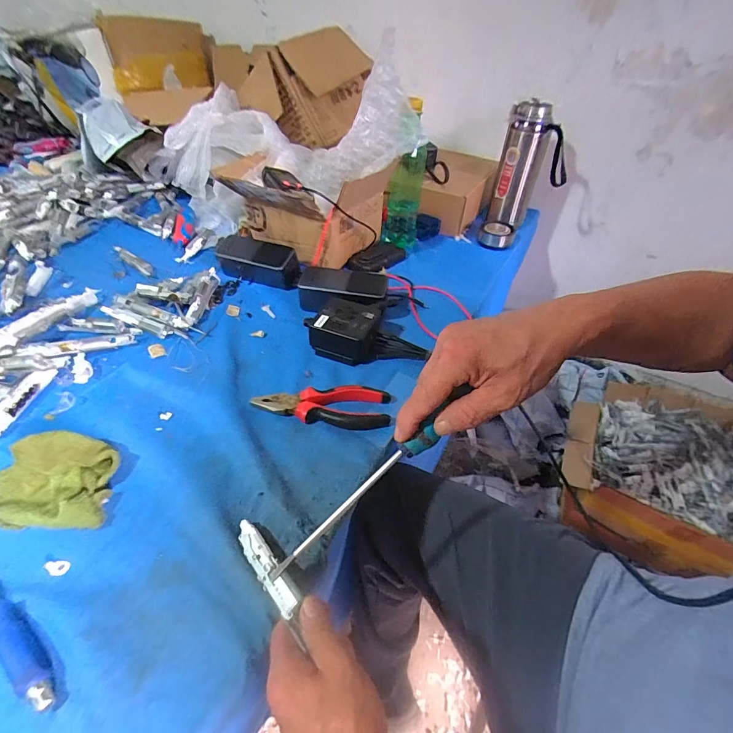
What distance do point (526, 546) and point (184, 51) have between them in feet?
4.149

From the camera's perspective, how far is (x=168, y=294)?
56.6 cm

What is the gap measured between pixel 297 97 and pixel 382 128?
0.257m

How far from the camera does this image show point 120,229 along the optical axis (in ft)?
2.506

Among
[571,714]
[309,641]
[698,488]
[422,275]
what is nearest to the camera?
[309,641]

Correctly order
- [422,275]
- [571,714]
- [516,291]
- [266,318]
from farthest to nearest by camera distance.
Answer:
[516,291], [422,275], [266,318], [571,714]

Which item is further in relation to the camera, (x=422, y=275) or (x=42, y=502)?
(x=422, y=275)

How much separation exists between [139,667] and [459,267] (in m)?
0.698

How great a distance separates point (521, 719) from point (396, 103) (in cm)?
75.8

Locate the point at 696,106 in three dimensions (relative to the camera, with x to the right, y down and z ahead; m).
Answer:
(0.596, -0.471, 0.704)

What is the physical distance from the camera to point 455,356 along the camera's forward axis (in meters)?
0.270

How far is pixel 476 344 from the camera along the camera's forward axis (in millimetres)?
270

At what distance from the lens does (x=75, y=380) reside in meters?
0.478

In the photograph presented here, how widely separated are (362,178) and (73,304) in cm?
46.1

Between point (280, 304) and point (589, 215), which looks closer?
point (280, 304)

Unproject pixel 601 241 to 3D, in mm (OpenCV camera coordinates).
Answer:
(530, -283, 880)

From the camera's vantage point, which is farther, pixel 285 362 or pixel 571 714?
pixel 285 362

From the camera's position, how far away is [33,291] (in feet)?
1.962

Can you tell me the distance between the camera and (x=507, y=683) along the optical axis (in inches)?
14.89

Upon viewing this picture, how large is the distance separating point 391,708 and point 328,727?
541 mm

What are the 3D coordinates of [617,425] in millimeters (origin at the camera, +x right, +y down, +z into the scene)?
(614, 144, 952)

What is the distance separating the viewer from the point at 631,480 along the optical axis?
83.7 centimetres

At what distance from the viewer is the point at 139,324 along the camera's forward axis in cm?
54.4
